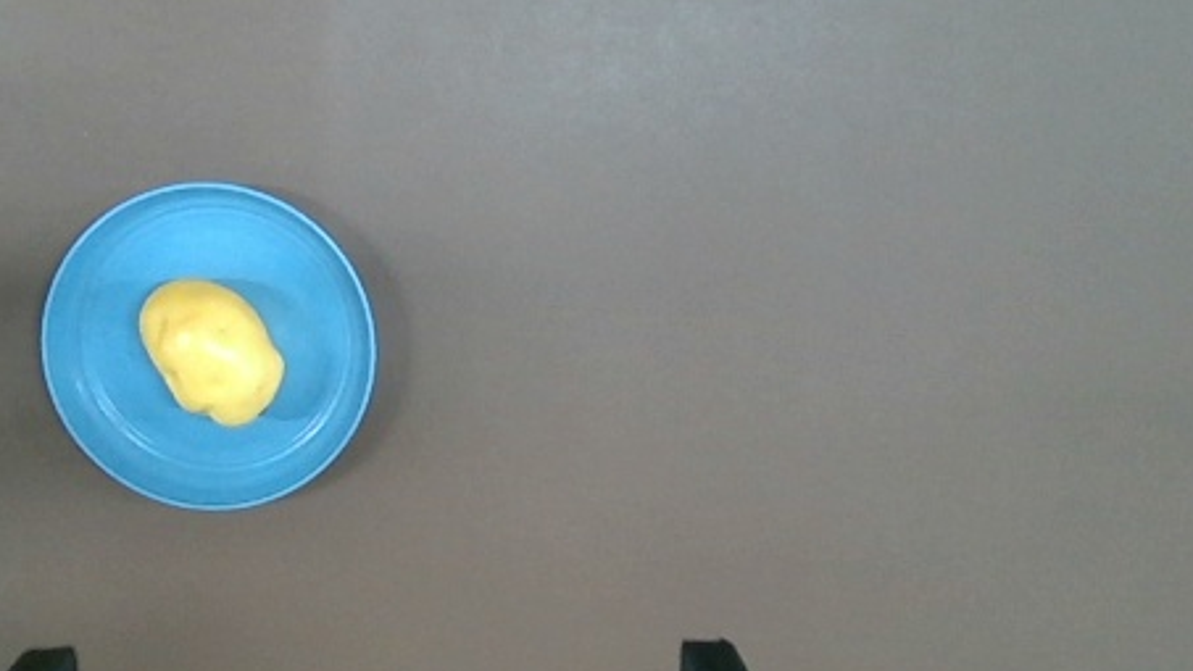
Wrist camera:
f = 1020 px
Based on real dimensions, which is larger, the yellow potato @ (217,359) or the blue plate @ (217,232)?
the blue plate
Does the blue plate @ (217,232) need to be pushed right or left to be horizontally centred in the photo?
right
To get the blue plate @ (217,232) to the yellow potato @ (217,359), which way does it have to go in the frame: down or up?
down
